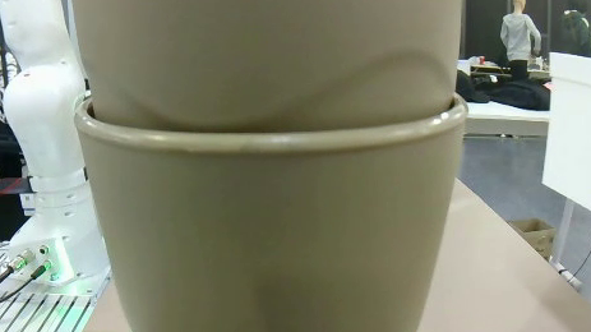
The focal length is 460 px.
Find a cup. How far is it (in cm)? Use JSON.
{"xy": [272, 256], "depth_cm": 7.1}
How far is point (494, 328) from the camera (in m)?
0.428
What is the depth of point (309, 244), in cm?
7.0
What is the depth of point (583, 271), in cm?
208.4
